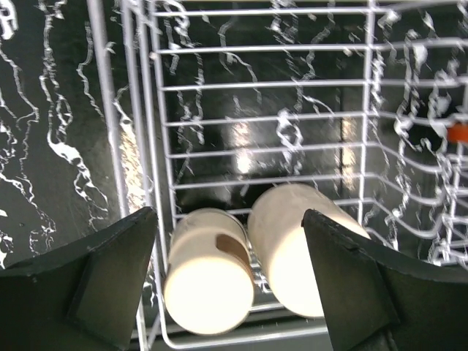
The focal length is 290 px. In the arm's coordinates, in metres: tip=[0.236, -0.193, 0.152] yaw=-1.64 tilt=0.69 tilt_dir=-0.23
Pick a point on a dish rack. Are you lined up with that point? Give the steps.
Dish rack: at (369, 168)
Spot straight below the gripper: (213, 171)
Gap right in the image ≈ 0.170 m
Gap up in the image ≈ 0.003 m
Image right, in the arm's axes = (cos(yaw), sin(yaw)) = (cos(-1.64), sin(-1.64)) = (-0.069, -0.998)
Image up, in the arm's axes = (-sin(yaw), cos(yaw)) = (0.998, -0.069)
Move = gap right × image right + gap up × image up = 0.170 × (-0.069, -0.998) + 0.003 × (0.998, -0.069) = (-0.009, -0.170) m
Target = tip + move = (0.236, -0.193) + (-0.009, -0.170) = (0.227, -0.363) m
Length of the move = √((-0.009)² + (-0.170)²) = 0.170 m
Lined up (within 0.02 m)? 0.170 ≥ 0.02, so no
